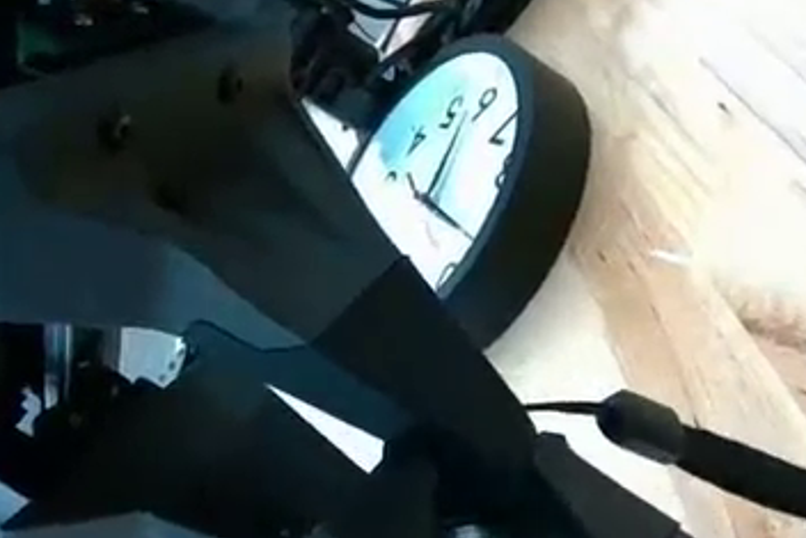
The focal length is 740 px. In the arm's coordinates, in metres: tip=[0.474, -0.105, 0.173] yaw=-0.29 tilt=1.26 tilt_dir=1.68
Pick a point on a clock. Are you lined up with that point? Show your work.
Clock: pixel (470, 168)
Going straight down, the gripper lands at: (475, 464)
Error right in the picture ≈ -0.095 m
Error up in the picture ≈ 0.266 m
Picture right, in the arm's axes = (cos(yaw), sin(yaw)) = (cos(-0.29), sin(-0.29)) = (0.958, -0.286)
Picture up, in the arm's axes = (-sin(yaw), cos(yaw)) = (0.286, 0.958)
Move = error right × picture right + error up × picture up = -0.095 × (0.958, -0.286) + 0.266 × (0.286, 0.958) = (-0.015, 0.282) m
New position = tip + move = (0.474, -0.105) + (-0.015, 0.282) = (0.459, 0.177) m
Length of the move = √((-0.015)² + 0.282²) = 0.282 m
Lined up (within 0.02 m)? 0.282 ≥ 0.02, so no
